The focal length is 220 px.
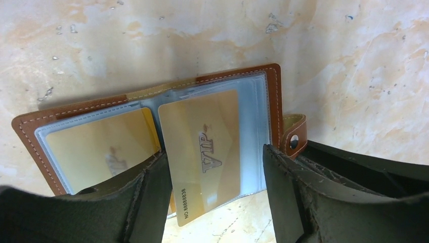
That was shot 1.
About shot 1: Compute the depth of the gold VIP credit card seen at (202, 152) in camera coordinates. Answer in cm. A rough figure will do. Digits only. 14
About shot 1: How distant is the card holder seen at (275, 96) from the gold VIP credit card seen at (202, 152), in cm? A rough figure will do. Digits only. 6
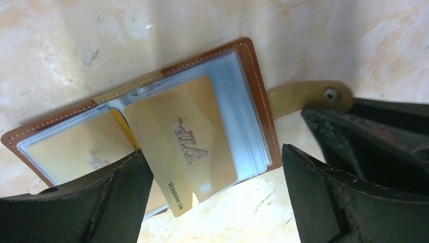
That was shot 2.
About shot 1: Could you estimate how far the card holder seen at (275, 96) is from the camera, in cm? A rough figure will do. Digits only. 15
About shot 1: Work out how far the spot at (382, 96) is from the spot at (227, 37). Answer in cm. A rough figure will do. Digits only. 14
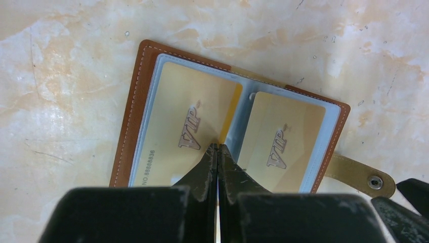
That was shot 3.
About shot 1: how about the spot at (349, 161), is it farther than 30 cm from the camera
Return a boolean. false
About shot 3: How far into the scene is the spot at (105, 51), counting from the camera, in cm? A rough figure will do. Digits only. 13
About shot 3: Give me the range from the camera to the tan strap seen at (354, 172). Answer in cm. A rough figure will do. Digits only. 17
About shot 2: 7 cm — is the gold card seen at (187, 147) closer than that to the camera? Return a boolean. false
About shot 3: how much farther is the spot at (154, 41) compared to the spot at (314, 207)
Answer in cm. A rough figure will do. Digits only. 10
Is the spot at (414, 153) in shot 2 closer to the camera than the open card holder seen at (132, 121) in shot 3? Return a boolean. true
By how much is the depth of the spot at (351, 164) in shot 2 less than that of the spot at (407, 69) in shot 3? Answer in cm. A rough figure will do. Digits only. 6
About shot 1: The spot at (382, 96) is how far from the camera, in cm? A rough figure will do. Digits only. 18
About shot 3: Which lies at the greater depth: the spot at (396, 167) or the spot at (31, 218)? spot at (396, 167)
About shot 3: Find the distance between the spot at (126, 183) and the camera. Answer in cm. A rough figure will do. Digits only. 15
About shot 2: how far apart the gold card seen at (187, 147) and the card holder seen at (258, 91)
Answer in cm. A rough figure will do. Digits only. 6
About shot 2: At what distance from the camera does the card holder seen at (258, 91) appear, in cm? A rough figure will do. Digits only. 15
